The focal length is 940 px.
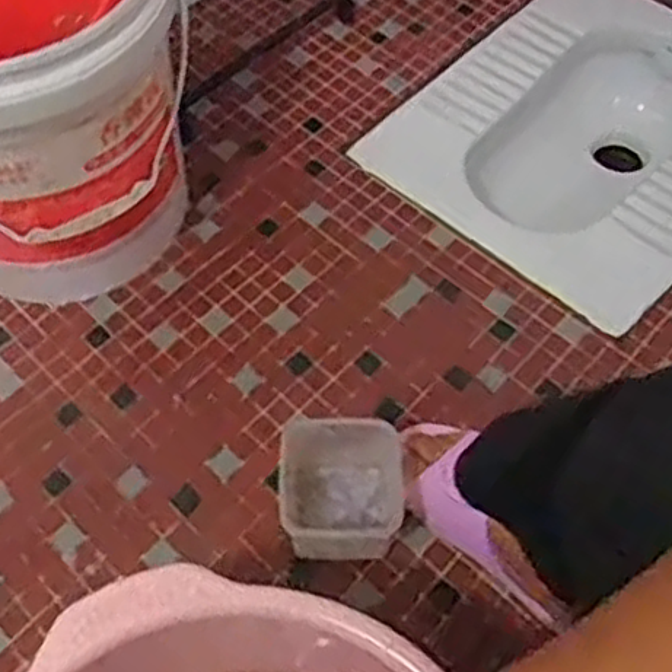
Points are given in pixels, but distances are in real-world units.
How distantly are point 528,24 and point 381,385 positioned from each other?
21.65 inches

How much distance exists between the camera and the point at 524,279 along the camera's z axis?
100.4 cm

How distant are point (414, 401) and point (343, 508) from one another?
13.4 cm

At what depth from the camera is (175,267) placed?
1030mm

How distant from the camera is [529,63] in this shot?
119.1 centimetres

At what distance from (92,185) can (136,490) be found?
0.287 meters

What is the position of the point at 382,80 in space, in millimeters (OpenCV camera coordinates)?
(60, -324, 1162)

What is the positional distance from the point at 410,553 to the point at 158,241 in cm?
42.5

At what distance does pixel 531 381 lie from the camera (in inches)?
37.32

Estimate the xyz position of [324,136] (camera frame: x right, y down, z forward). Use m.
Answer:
(-0.014, -0.244, 1.119)

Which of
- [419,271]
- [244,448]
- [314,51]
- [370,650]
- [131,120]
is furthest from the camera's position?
[314,51]

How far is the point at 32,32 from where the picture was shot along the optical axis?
2.743 ft

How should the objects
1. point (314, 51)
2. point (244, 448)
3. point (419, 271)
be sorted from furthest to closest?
point (314, 51)
point (419, 271)
point (244, 448)

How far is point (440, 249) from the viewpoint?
1035 millimetres

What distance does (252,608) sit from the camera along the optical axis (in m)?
0.636

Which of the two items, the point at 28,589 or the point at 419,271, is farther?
the point at 419,271

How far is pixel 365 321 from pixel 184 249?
22.1 centimetres

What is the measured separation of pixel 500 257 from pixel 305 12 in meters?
0.449

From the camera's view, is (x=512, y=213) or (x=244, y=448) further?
(x=512, y=213)

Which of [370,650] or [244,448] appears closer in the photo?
[370,650]

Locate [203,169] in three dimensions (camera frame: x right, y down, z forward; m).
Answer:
(-0.159, -0.199, 1.098)

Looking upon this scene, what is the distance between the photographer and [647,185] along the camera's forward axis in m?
1.078

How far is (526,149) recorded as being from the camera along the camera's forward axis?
1.267 meters
